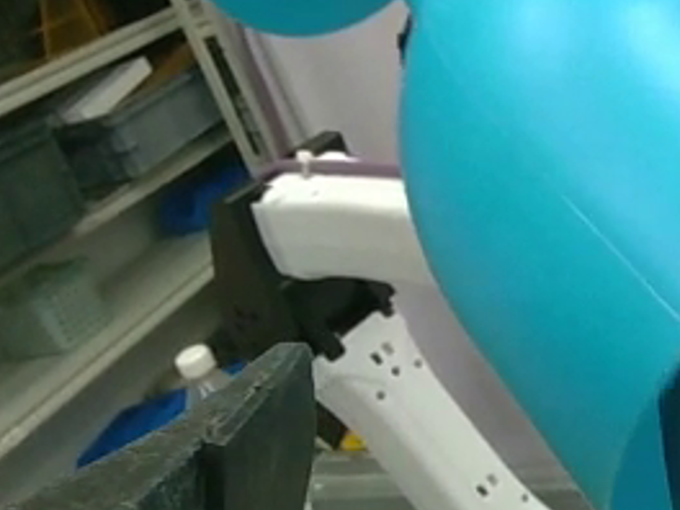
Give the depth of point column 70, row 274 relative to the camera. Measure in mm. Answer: 2544 millimetres
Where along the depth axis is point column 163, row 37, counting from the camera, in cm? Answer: 270.7 centimetres
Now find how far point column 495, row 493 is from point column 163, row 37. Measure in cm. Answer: 226.2 centimetres
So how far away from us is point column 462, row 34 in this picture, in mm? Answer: 167 millimetres
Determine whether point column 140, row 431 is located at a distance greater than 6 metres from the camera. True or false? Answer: false
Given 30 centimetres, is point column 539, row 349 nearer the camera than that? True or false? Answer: true
